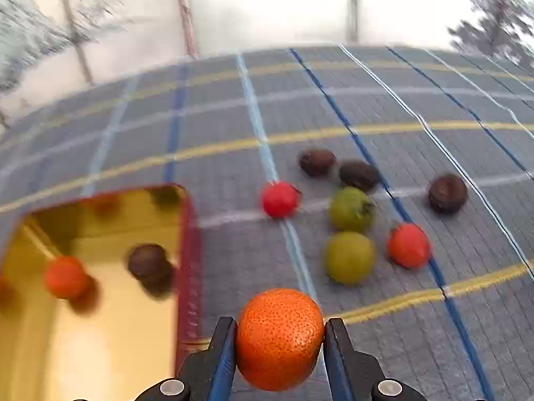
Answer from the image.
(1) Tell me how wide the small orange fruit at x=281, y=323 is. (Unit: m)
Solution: 0.029
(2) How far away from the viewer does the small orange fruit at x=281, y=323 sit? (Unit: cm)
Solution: 10.4
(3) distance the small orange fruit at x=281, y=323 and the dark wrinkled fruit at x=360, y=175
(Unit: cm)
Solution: 19.6
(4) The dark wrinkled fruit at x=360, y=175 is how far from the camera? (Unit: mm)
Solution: 267
